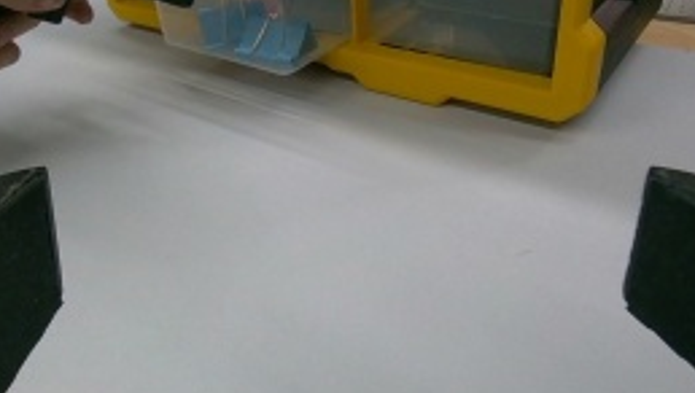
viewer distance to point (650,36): 0.426 m
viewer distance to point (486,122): 0.321 m
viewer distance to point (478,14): 0.305 m
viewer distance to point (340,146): 0.309 m
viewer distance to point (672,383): 0.191 m
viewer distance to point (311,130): 0.324 m
